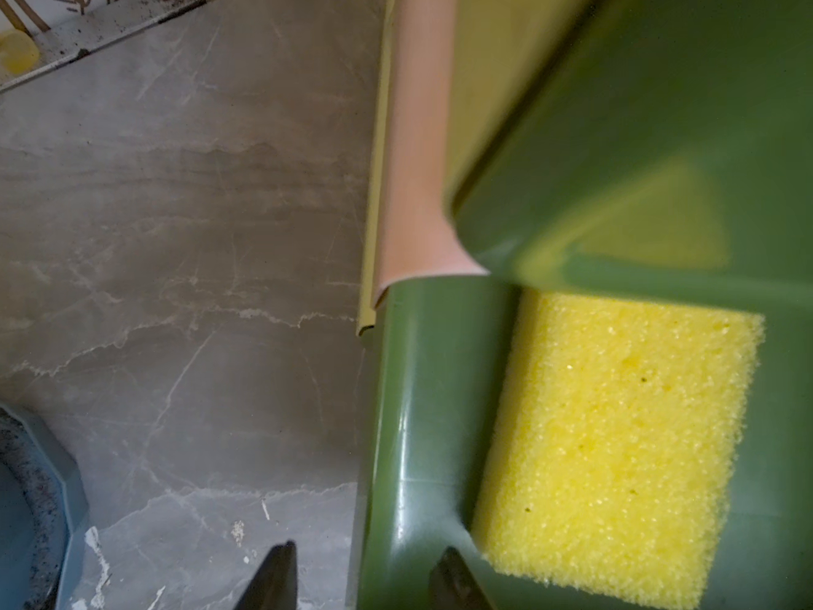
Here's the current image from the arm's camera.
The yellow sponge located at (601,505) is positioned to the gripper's right.
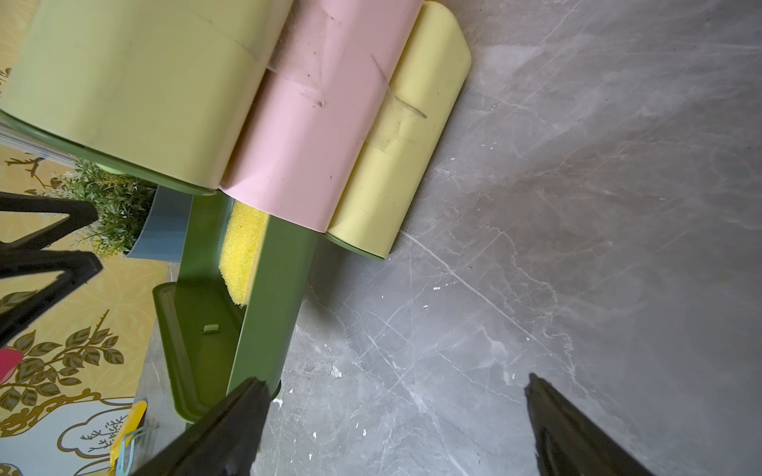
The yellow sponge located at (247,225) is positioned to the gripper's left.
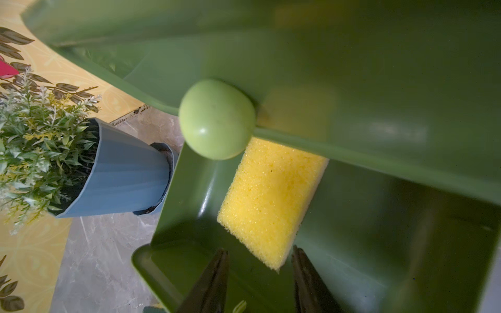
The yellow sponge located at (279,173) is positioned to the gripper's right.
